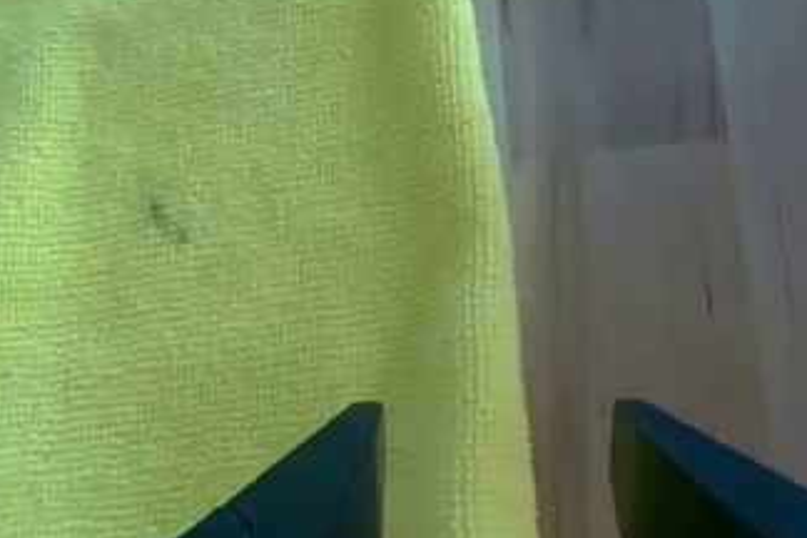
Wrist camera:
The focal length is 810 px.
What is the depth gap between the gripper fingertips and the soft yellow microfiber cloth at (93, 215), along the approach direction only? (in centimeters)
6.8cm
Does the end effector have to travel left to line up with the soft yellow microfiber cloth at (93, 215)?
yes
